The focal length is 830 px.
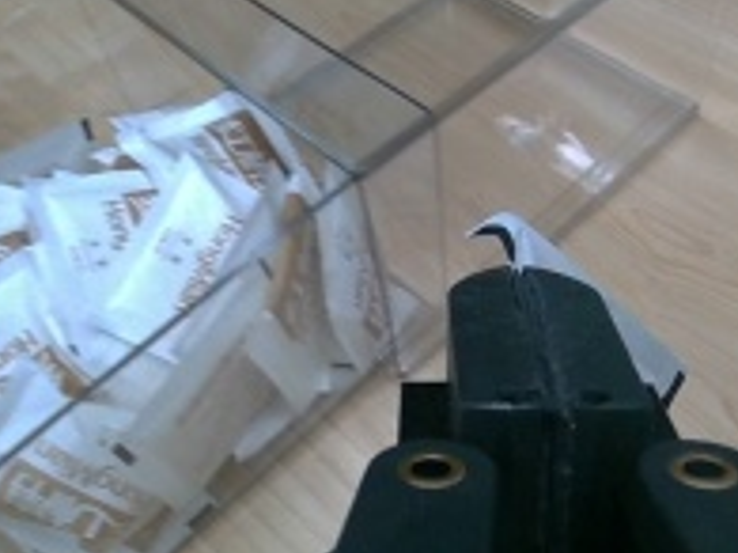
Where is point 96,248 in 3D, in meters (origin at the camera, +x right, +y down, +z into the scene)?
(-0.086, -0.009, 0.272)

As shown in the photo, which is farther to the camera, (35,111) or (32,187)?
(35,111)

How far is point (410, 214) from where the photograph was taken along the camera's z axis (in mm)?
244

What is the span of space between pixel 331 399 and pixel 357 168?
0.102 m

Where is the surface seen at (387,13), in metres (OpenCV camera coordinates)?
(0.010, -0.133, 0.418)

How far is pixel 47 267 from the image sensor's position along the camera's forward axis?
0.861ft

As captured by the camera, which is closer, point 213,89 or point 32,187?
point 32,187

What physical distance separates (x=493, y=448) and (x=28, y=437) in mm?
163

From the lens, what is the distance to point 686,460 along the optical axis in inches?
2.81

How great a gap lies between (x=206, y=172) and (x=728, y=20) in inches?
10.62

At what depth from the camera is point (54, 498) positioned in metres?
0.232

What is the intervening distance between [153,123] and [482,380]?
0.252 m

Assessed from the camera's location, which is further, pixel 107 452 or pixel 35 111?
pixel 35 111

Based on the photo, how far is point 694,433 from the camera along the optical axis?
27.1cm

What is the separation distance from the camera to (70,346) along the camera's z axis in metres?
0.249

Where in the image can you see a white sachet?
(633, 335)

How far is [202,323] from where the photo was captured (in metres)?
0.234

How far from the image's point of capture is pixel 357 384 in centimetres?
30.2
